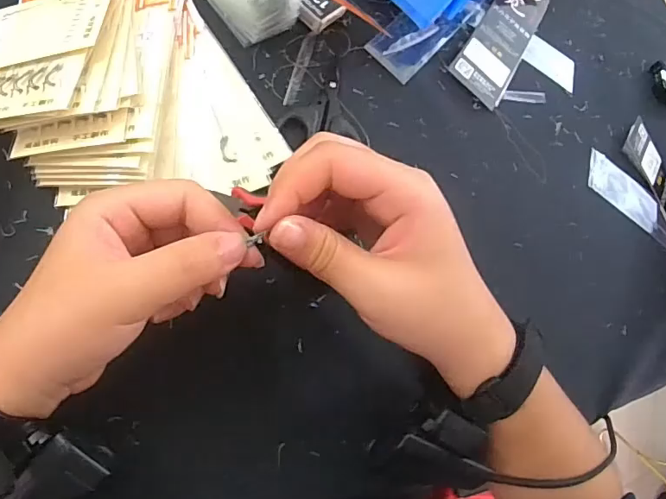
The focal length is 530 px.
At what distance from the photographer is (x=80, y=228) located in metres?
0.209

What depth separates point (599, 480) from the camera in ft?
0.958

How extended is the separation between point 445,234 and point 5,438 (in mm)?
211

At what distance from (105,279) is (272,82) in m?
0.198

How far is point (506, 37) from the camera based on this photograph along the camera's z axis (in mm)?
423

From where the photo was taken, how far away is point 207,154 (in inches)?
11.58

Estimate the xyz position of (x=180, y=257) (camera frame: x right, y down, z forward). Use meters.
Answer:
(-0.059, 0.003, 0.201)

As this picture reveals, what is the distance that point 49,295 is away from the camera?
193mm

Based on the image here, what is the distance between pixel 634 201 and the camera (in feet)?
1.439

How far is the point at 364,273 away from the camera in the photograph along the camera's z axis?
233 mm

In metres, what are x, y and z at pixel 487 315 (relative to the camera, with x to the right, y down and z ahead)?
(0.075, 0.032, 0.246)

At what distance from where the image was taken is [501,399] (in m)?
0.252

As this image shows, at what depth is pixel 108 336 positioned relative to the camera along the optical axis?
0.650 feet

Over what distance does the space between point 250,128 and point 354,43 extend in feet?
0.382

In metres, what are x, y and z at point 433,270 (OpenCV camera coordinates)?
(0.045, 0.010, 0.234)

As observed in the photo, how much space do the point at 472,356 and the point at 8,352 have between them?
0.683 ft
